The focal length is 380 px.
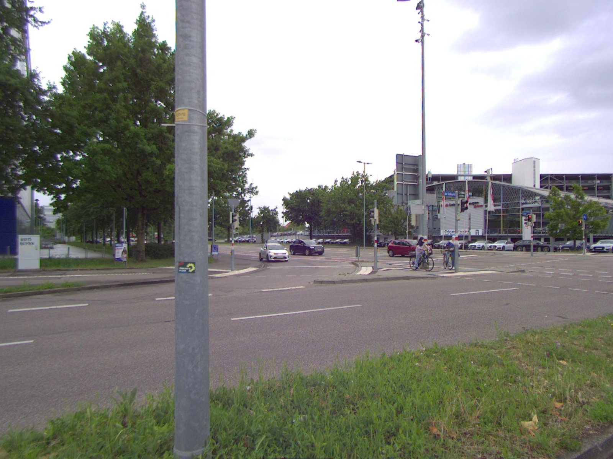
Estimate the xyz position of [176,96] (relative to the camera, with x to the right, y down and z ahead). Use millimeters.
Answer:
(-701, -683, 2009)

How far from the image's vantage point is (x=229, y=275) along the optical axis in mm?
16121

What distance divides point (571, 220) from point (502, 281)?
3281 centimetres

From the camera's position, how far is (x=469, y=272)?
1557 cm

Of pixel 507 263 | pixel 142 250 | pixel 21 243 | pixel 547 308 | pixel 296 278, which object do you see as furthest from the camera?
pixel 142 250

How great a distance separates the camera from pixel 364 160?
45975 millimetres

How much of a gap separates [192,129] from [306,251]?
36717 millimetres

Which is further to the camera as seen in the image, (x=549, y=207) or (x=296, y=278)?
(x=549, y=207)

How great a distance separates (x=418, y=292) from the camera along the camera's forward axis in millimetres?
9903

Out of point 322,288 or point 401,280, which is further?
point 401,280

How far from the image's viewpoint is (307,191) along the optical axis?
238 feet

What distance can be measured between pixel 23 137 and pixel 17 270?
7975 mm

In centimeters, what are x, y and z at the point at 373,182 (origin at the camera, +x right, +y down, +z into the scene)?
(1113, -754, 6352)

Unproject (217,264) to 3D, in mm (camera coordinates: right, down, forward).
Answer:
(-5266, 1980, 22060)

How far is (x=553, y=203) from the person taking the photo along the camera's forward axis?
39267mm

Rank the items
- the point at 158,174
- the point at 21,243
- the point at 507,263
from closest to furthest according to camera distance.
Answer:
1. the point at 21,243
2. the point at 507,263
3. the point at 158,174

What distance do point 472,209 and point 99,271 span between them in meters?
64.6

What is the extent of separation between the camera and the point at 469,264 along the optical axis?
65.0 feet

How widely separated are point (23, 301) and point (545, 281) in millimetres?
15139

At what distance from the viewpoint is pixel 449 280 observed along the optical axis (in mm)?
12802

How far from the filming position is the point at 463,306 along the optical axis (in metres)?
8.02

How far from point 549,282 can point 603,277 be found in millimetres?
3855

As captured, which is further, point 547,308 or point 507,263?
point 507,263
